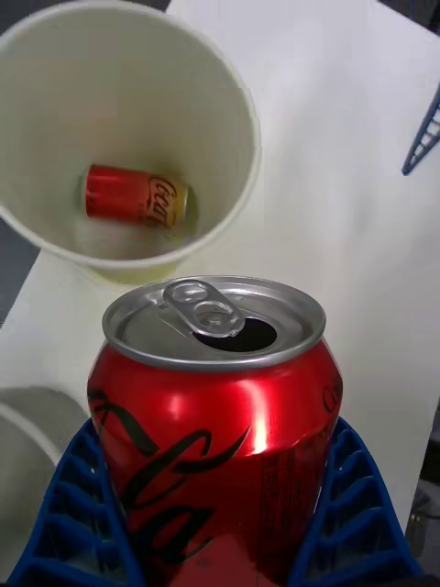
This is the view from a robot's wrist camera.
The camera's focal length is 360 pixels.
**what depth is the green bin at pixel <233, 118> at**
Roughly 310 millimetres

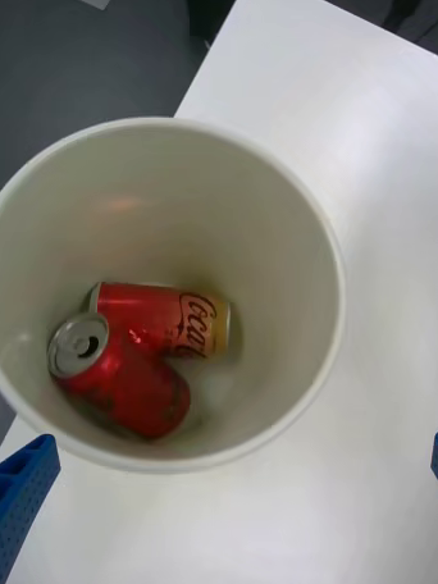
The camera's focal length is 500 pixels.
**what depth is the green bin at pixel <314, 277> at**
Roughly 333 millimetres

